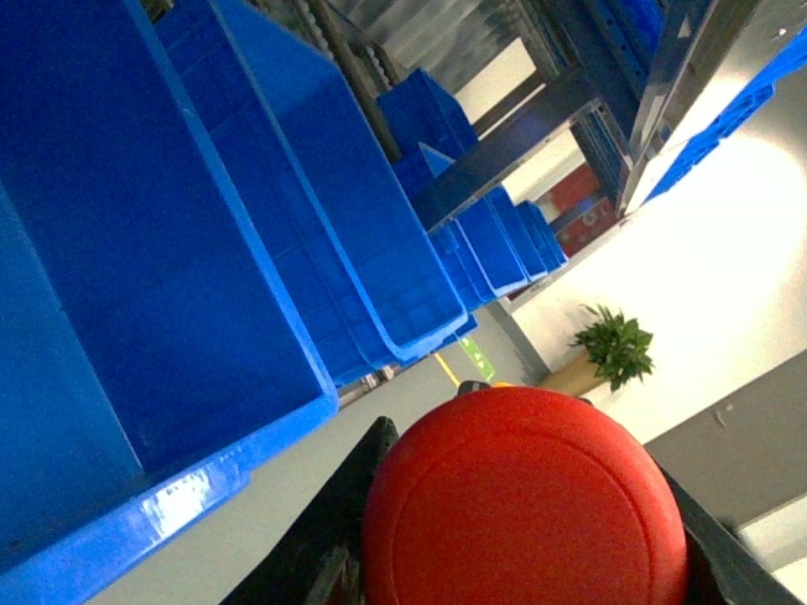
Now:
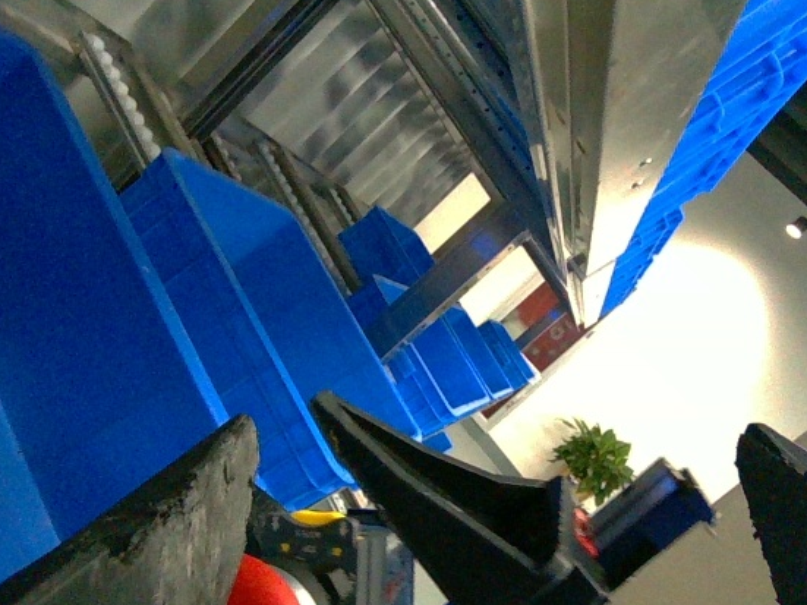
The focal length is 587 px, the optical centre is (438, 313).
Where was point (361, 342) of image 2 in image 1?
[404, 214]
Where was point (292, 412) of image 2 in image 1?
[343, 282]
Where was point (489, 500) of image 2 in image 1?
moved
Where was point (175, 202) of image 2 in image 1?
[212, 40]
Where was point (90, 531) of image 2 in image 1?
on the gripper
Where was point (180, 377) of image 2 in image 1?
[231, 236]
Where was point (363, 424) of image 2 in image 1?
moved
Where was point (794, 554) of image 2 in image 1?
on the gripper
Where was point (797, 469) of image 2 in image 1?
on the gripper
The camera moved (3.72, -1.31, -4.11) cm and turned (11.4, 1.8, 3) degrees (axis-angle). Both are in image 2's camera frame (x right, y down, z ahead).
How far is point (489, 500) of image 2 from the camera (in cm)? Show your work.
Same point in image 1: it moved, so can't triangulate
Depth ≈ 21.7 cm
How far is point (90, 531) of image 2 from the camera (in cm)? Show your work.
Same point in image 1: it moves with the camera, so can't triangulate
Depth ≈ 7.1 cm
